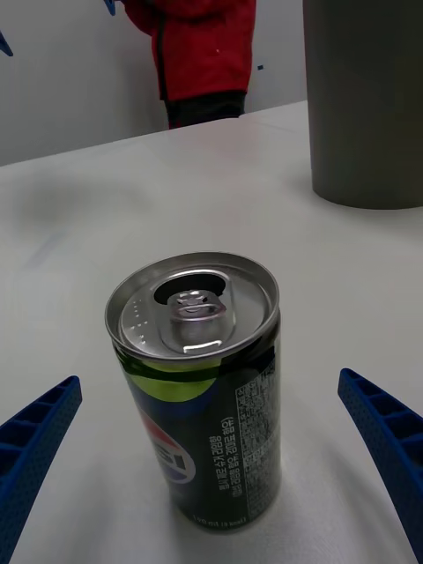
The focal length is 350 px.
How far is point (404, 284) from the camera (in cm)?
26.1
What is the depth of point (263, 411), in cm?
10.3
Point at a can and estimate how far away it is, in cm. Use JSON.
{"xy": [200, 357], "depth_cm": 8.3}
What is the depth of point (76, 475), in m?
0.16
